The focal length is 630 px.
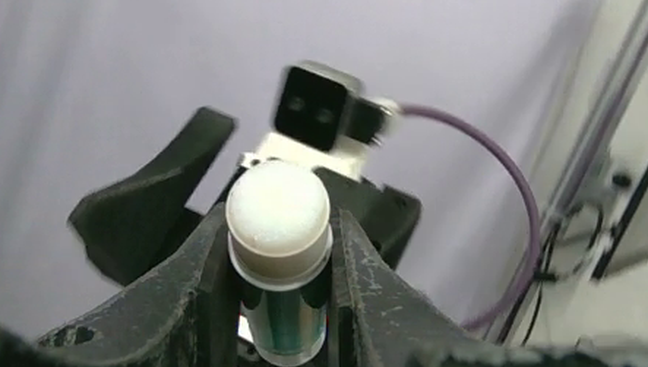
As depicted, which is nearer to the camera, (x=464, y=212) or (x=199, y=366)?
(x=199, y=366)

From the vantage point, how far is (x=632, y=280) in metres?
1.066

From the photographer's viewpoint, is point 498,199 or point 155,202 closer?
point 155,202

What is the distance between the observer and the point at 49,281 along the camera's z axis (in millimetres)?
847

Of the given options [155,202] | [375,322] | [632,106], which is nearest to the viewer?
[375,322]

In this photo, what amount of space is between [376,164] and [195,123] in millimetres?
557

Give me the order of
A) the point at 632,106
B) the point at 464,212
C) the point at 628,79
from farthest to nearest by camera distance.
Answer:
1. the point at 632,106
2. the point at 464,212
3. the point at 628,79

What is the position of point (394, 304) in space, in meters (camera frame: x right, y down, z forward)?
(0.010, 0.017, 0.089)

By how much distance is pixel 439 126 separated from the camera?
2.850 ft

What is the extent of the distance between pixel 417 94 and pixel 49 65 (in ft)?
1.578

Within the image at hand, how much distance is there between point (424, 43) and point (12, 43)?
0.531 metres

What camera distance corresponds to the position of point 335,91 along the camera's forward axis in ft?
1.136

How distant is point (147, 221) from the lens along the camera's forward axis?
27.3 cm

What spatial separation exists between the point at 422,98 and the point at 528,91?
15.4 cm

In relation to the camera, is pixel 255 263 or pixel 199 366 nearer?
pixel 199 366

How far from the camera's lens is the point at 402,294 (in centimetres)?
9.4

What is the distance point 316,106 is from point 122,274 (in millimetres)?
141

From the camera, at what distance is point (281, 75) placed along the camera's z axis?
0.826m

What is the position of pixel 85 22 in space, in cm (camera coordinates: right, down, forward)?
(-30.0, -20.3, 77.8)

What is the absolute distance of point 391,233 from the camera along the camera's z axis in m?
0.293

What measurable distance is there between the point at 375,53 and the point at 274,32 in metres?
0.137

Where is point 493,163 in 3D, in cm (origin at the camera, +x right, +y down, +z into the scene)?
(23.8, -3.0, 88.9)

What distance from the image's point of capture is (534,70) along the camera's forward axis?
0.873 m
